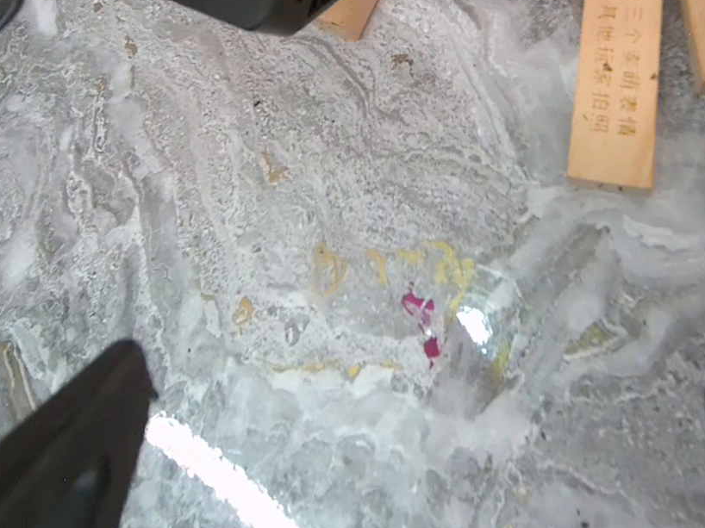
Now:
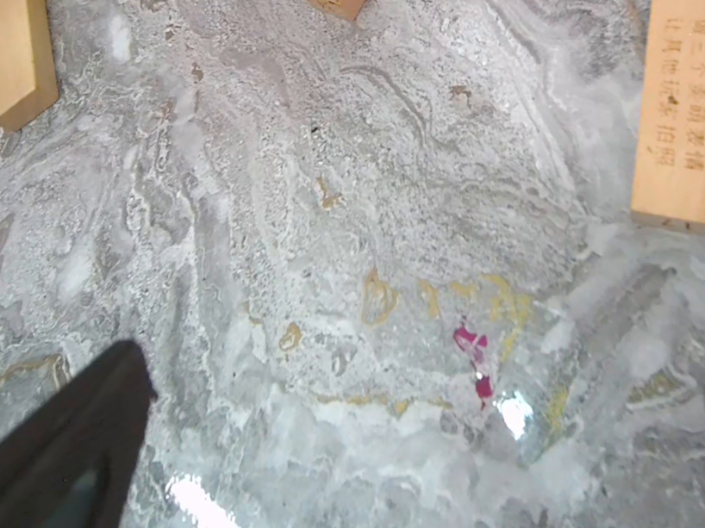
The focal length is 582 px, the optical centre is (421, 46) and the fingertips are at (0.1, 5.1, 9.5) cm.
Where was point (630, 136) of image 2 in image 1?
[568, 101]
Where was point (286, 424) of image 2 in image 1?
[243, 394]
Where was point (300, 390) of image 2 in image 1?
[255, 361]
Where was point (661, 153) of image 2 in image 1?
[596, 120]
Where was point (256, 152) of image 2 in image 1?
[198, 129]
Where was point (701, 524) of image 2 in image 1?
[629, 458]
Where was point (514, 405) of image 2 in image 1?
[460, 362]
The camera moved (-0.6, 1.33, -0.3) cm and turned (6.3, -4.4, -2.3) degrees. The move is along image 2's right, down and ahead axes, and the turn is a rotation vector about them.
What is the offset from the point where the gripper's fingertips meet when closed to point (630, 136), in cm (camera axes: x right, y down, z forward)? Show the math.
In image 1: (568, 101)
Lens distortion: small
With the camera's turn undone = (568, 101) rotated by (-6.3, 4.4, 2.3) degrees = (616, 176)
Shift in y = 176 - 136 = 40 px
Pixels from centre = 176 - 46 = 130 px
Depth = (focal length * move down - pixels from centre * move ahead) / shift = (582 * 1.33 - 130 * (-0.3)) / 40 = (774.06 - (-39)) / 40 = 813.06 / 40 = 20.3 cm
Right of the camera = (x - centre x) * depth / focal length = (630 - 421) * 20.3 / 582 = 7.3 cm
Down from the camera = (y - centre y) * depth / focal length = (136 - 46) * 20.3 / 582 = 3.1 cm
Offset = (right, down, depth) - fingertips = (7.3, 3.1, 20.3) - (0.1, 5.1, 9.5) = (7.2, -2.0, 10.8) cm
Would the fingertips close on that exact spot? no
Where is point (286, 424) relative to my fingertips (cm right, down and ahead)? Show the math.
In image 1: (243, 394)
Lens distortion: small
With the camera's turn undone = (243, 394) rotated by (-6.3, 4.4, 2.3) degrees = (264, 471)
Shift in y = 471 - 424 = 47 px
Pixels from centre = 471 - 46 = 425 px
Depth = (focal length * move down - pixels from centre * move ahead) / shift = (582 * 1.33 - 425 * (-0.3)) / 47 = (774.06 - (-127.5)) / 47 = 901.56 / 47 = 19.2 cm
Right of the camera ~ -4.5 cm
Down from the camera ~ 11.7 cm
Offset = (right, down, depth) - fingertips = (-4.5, 11.7, 19.2) - (0.1, 5.1, 9.5) = (-4.6, 6.6, 9.7) cm
Would the fingertips close on that exact spot? no
